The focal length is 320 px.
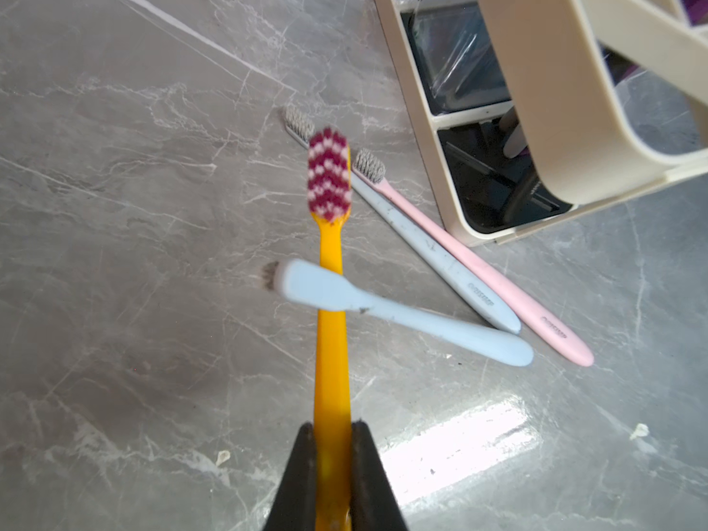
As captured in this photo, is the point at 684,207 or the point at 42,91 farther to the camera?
the point at 684,207

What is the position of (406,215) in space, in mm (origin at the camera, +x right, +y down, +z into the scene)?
(32, -30, 205)

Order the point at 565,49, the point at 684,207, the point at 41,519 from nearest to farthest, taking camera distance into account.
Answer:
the point at 565,49
the point at 41,519
the point at 684,207

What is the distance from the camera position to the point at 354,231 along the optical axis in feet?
0.65

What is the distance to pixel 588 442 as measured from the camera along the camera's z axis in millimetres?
205

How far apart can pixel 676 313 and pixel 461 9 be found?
0.766 ft

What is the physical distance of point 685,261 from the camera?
0.767 ft

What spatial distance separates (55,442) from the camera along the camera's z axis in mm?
158

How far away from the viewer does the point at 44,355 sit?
0.16 m

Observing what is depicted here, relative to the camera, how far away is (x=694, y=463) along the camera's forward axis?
215 mm

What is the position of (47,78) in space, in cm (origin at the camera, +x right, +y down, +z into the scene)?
(-18.2, -10.4, 17.9)

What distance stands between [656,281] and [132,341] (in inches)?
12.86

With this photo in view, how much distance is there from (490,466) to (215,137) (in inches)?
9.55

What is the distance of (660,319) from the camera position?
0.737ft

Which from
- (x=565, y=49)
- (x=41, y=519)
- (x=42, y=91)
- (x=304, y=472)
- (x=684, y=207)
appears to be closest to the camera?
(x=304, y=472)

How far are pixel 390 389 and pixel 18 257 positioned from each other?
0.22 m

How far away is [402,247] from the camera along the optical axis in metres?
0.20

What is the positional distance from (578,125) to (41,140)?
262 mm

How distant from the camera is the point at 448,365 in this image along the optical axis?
7.74 inches

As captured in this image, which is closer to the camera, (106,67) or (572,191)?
(572,191)

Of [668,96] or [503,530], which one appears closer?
[503,530]

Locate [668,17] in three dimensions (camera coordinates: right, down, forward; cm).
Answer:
(9.8, -7.3, 10.5)

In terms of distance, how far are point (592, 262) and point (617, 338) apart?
0.154ft
